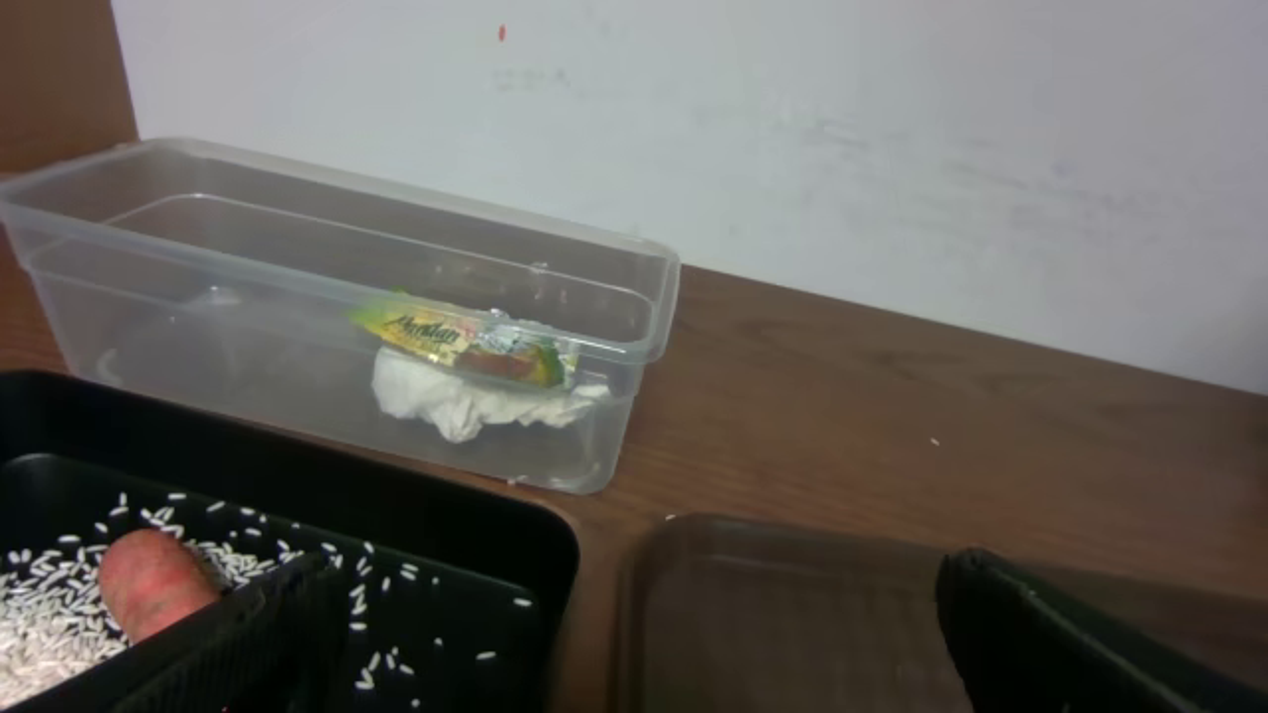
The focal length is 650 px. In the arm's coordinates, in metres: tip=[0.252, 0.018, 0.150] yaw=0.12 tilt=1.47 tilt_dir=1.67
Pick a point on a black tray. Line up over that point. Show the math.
Black tray: pixel (100, 442)
Going straight down, the gripper lands: below the picture
Offset right in the picture ≈ -0.211 m
Offset up in the picture ≈ 0.155 m
Picture right, in the arm's axes = (cos(yaw), sin(yaw)) = (cos(0.12), sin(0.12)) = (0.993, 0.120)
Picture up, in the arm's axes = (-sin(yaw), cos(yaw)) = (-0.120, 0.993)
Move = offset right * picture right + offset up * picture up = -0.211 * (0.993, 0.120) + 0.155 * (-0.120, 0.993) = (-0.228, 0.129) m
Target = tip + move = (0.252, 0.018) + (-0.228, 0.129) = (0.024, 0.147) m
Length of the move = sqrt((-0.228)^2 + 0.129^2) = 0.262 m
Lined up already (within 0.02 m)? 0.262 >= 0.02, so no
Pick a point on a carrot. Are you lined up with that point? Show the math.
Carrot: pixel (155, 585)
Going straight down, the gripper lands: below the picture
Offset right in the picture ≈ -0.139 m
Offset up in the picture ≈ 0.079 m
Picture right, in the arm's axes = (cos(yaw), sin(yaw)) = (cos(0.12), sin(0.12)) = (0.993, 0.120)
Picture up, in the arm's axes = (-sin(yaw), cos(yaw)) = (-0.120, 0.993)
Move = offset right * picture right + offset up * picture up = -0.139 * (0.993, 0.120) + 0.079 * (-0.120, 0.993) = (-0.148, 0.062) m
Target = tip + move = (0.252, 0.018) + (-0.148, 0.062) = (0.104, 0.080) m
Length of the move = sqrt((-0.148)^2 + 0.062^2) = 0.160 m
Lined up (within 0.02 m)? 0.160 >= 0.02, so no
